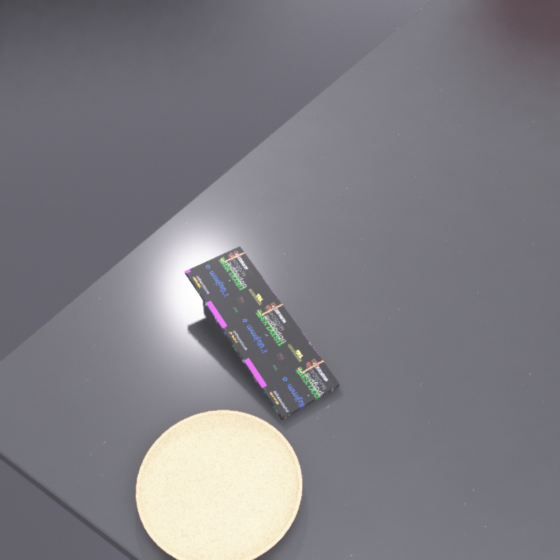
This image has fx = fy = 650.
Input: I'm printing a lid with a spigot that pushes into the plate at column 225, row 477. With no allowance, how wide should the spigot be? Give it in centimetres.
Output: Roughly 17.2 centimetres.
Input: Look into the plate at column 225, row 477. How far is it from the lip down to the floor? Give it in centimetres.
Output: Roughly 1.3 centimetres.
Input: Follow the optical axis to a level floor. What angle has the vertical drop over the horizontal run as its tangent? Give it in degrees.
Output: Roughly 47°.
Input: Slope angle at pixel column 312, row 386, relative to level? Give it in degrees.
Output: Roughly 12°.
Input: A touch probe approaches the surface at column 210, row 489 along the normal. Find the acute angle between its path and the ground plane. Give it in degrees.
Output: Roughly 90°.
